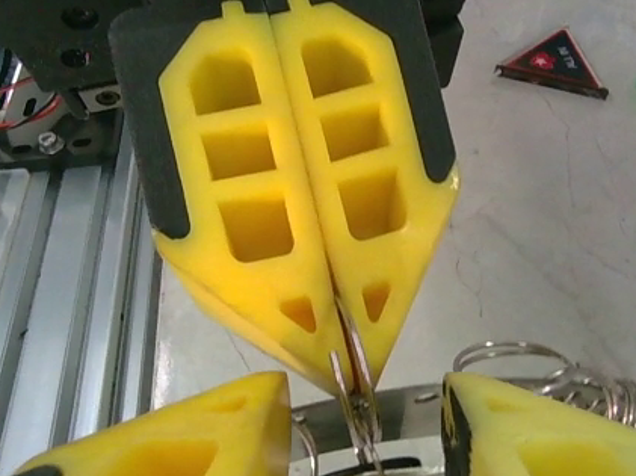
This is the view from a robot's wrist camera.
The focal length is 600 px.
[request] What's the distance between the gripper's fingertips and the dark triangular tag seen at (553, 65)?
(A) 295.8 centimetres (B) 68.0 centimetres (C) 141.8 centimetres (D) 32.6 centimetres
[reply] D
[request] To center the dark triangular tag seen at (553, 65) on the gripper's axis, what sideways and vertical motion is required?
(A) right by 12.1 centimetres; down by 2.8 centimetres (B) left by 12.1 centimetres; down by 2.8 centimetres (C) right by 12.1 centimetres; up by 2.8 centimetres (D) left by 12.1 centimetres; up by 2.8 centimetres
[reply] A
